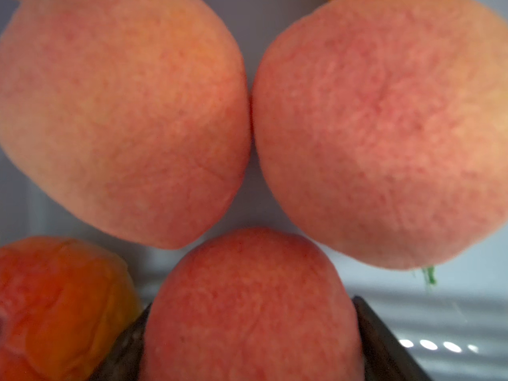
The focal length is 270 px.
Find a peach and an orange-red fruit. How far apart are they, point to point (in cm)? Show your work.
Peach: pixel (252, 285), depth ~ 7.0 cm
Orange-red fruit: pixel (3, 315), depth ~ 7.2 cm
Offset in the image plane ~ 6.7 cm
Depth offset = 7.2 - 7.0 = 0.2 cm
Total distance = sqrt(offset in the image plane**2 + depth offset**2) = sqrt(6.7**2 + 0.2**2) = 6.7 cm
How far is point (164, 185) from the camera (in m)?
0.066
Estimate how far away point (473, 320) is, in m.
0.117
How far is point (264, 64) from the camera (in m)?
0.070
